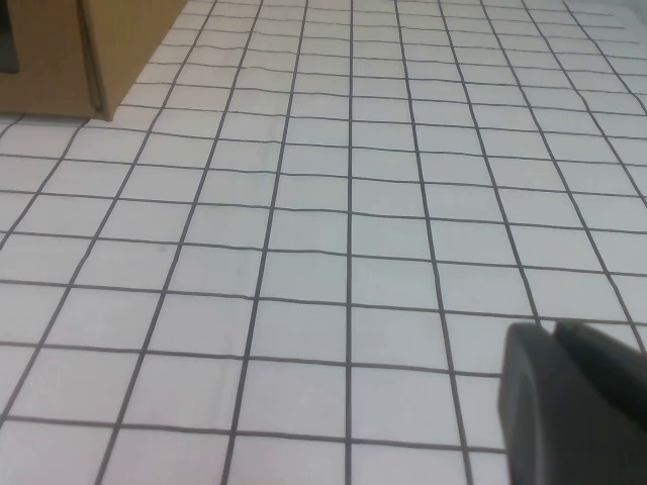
Input: How much farther from the viewer is point column 607, row 26 than point column 424, row 182?
(1) 227 mm
(2) 376 mm
Output: (1) 227 mm
Input: How much farther from the viewer is point column 275, row 187 than point column 164, row 406?
(1) 127 mm
(2) 275 mm
Output: (1) 127 mm
Input: How much farther from the viewer is point column 646, row 181 than point column 365, row 457?
(1) 264 mm
(2) 162 mm
(3) 100 mm
Output: (2) 162 mm
Input: What's the distance to point column 370, row 400 from the camera position?
(1) 266 mm
(2) 613 mm
(3) 176 mm
(4) 404 mm
Output: (1) 266 mm
Input: Distance of point column 370, row 400 relative to point column 607, row 26?
(1) 309 mm
(2) 537 mm
(3) 1620 mm
(4) 932 mm
Output: (2) 537 mm
